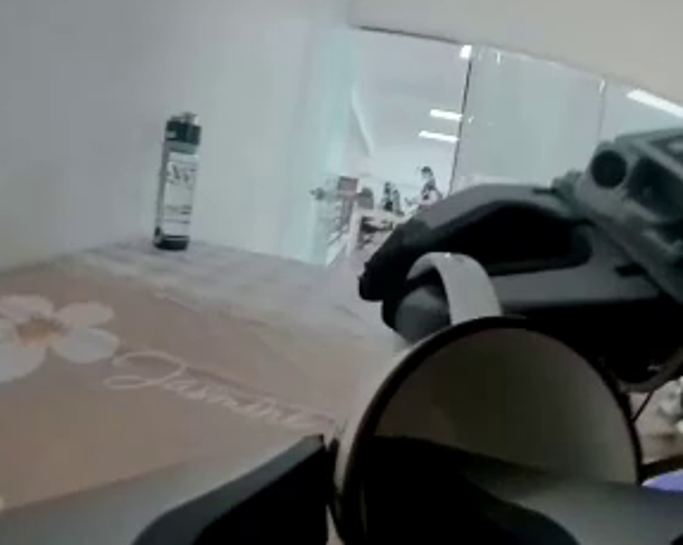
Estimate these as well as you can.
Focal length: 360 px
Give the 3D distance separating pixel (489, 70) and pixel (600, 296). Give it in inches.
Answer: Approximately 112.1in.
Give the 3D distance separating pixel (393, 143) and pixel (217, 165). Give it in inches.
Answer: Approximately 78.9in.
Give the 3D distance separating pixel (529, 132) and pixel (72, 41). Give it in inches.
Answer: Approximately 112.8in.
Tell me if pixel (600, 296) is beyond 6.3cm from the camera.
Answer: Yes.
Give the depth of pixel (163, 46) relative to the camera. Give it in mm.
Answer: Approximately 602mm.
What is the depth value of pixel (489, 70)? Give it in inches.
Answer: Approximately 90.7in.
